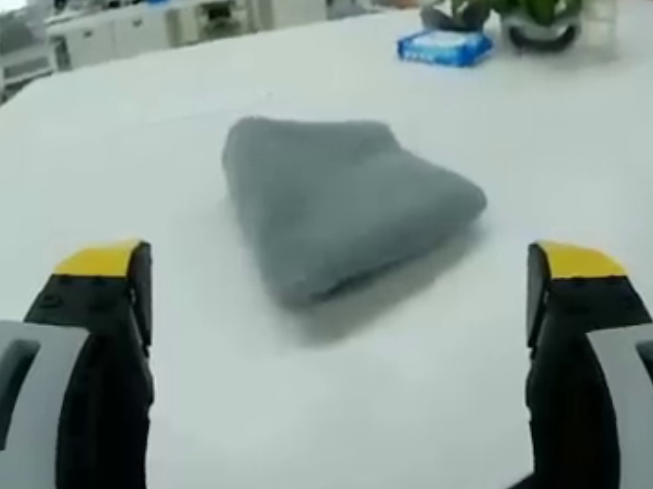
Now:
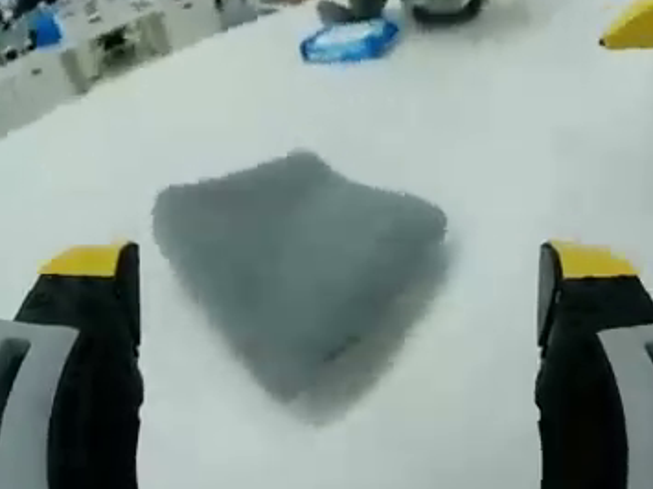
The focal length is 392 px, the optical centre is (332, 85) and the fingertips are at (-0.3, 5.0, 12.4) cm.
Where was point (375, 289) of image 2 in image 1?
[404, 239]
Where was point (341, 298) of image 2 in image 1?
[371, 237]
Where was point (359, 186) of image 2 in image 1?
[416, 158]
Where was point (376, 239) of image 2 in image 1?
[417, 200]
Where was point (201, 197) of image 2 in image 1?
[274, 131]
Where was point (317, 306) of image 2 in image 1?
[348, 238]
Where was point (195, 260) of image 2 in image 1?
[252, 178]
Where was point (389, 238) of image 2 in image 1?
[429, 201]
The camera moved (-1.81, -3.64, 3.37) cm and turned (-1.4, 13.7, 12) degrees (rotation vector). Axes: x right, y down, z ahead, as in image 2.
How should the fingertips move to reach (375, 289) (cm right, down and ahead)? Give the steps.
Same point in image 1: (404, 239)
Lens distortion: too large to triangulate
Depth by eye ≈ 22.4 cm
Right of the camera ≈ 2.7 cm
Down from the camera ≈ 13.0 cm
Offset = (right, down, depth) - fingertips = (2.7, 13.0, 22.4) - (-0.3, 5.0, 12.4) = (3.0, 8.0, 10.0) cm
Between the fingers? no
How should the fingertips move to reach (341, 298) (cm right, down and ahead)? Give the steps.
Same point in image 1: (371, 237)
Lens distortion: too large to triangulate
Depth by eye ≈ 21.4 cm
Right of the camera ≈ 0.5 cm
Down from the camera ≈ 13.1 cm
Offset = (right, down, depth) - fingertips = (0.5, 13.1, 21.4) - (-0.3, 5.0, 12.4) = (0.8, 8.1, 9.0) cm
Between the fingers? no
